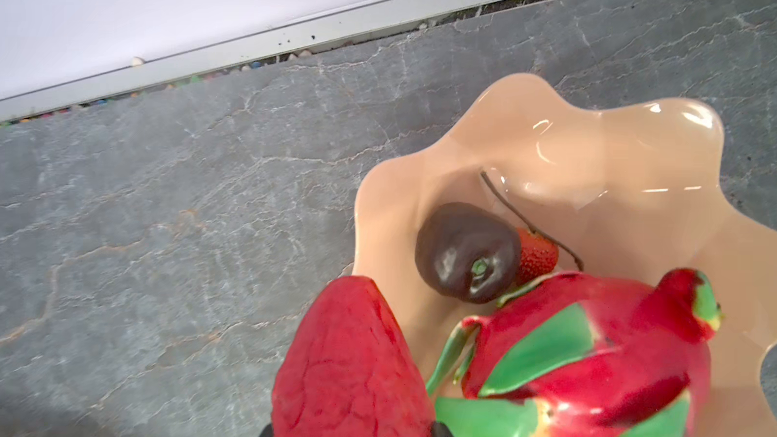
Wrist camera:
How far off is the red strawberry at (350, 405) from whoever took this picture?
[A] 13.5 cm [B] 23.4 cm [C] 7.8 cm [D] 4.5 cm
[C]
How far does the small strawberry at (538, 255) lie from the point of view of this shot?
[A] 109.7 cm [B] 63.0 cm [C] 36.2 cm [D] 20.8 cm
[D]
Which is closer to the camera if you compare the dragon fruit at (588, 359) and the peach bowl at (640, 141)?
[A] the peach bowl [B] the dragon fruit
[B]
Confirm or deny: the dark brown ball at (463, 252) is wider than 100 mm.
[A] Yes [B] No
[B]
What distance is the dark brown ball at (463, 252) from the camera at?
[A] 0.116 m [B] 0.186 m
[B]
